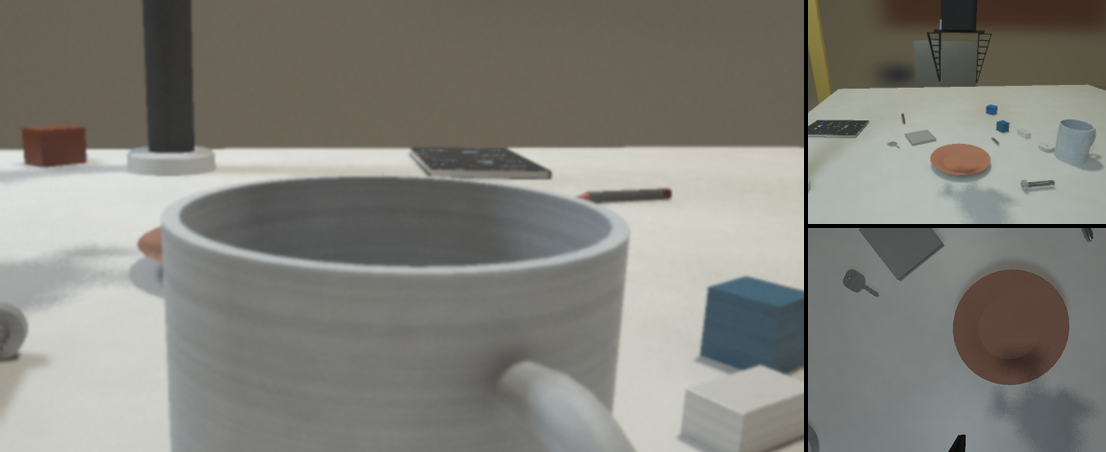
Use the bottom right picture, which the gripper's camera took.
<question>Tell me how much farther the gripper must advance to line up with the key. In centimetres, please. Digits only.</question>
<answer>22.4</answer>
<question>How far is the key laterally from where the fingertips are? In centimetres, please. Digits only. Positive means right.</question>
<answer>-20.8</answer>
